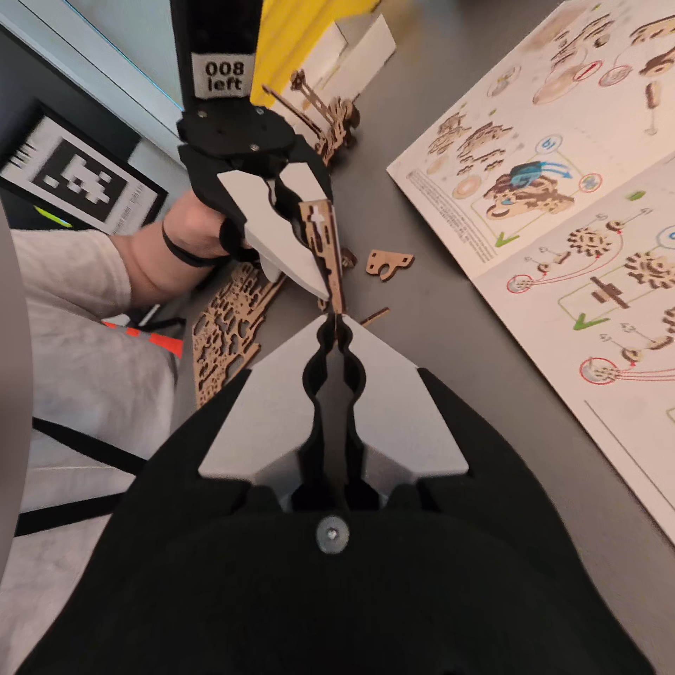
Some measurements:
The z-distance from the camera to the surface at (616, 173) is 4.7 inches.
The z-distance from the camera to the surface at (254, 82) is 17.4 inches.
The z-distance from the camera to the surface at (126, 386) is 12.5 inches.
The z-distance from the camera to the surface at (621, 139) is 4.7 inches.
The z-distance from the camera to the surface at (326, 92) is 12.9 inches.
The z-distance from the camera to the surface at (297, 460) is 2.7 inches.
